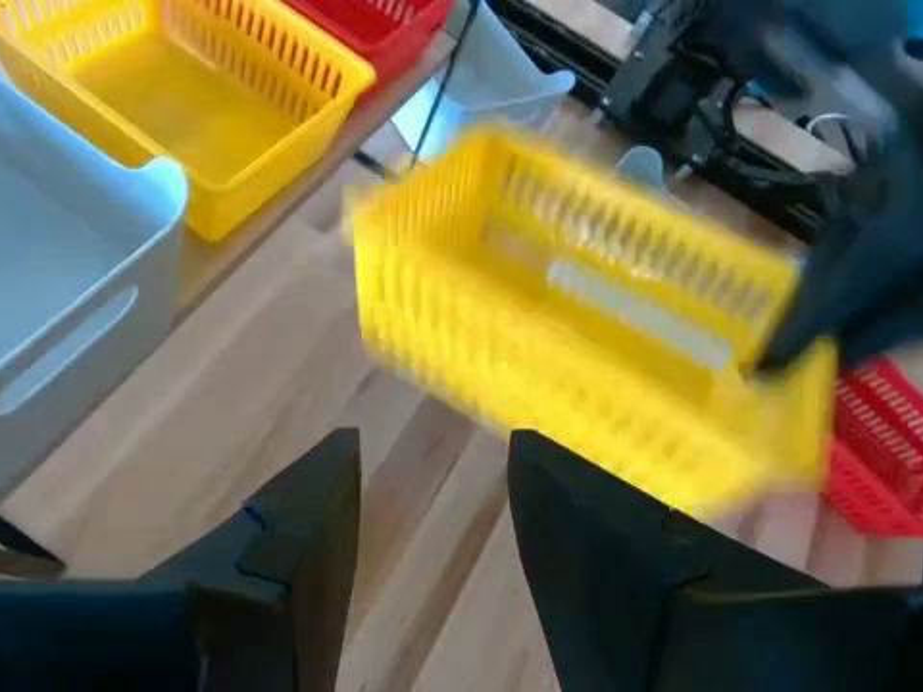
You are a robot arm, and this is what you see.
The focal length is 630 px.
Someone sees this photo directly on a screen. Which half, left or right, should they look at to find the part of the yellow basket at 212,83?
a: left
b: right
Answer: a
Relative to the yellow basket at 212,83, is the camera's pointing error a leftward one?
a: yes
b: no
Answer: b
